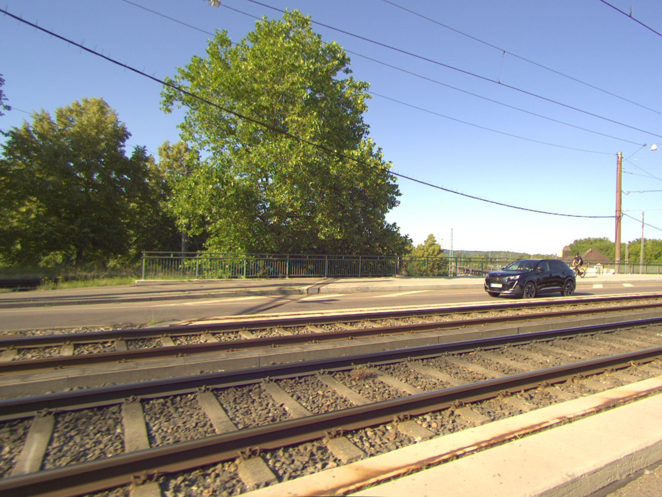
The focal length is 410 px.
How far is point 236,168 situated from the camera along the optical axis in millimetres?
21035

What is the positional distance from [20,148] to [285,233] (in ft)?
59.0

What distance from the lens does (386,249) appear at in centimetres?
2528

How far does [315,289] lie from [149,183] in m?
24.9

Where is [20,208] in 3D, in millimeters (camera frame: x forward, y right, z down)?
(29913, -22369, -2779)

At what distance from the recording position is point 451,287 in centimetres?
1954

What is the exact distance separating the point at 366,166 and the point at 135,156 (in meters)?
18.9

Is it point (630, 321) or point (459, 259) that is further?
point (459, 259)

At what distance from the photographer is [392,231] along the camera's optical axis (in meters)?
22.8

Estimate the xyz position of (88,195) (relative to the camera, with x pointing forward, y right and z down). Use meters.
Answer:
(29.26, -17.18, -3.59)

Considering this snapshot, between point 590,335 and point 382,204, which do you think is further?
point 382,204

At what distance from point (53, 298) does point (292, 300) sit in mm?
6843

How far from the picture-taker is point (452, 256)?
2744cm

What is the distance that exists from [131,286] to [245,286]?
13.5ft

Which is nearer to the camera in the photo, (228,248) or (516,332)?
(516,332)

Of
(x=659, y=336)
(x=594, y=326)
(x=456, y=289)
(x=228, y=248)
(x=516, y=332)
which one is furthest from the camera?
(x=228, y=248)

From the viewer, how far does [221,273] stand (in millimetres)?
20551

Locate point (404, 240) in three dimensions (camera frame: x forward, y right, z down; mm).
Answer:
(23870, 4347, -480)

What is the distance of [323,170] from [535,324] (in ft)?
49.3

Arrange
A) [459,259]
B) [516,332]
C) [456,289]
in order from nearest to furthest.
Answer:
[516,332]
[456,289]
[459,259]

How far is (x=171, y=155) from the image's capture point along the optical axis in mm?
37298

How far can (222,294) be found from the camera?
14953mm

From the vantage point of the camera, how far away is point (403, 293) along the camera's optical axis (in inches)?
629
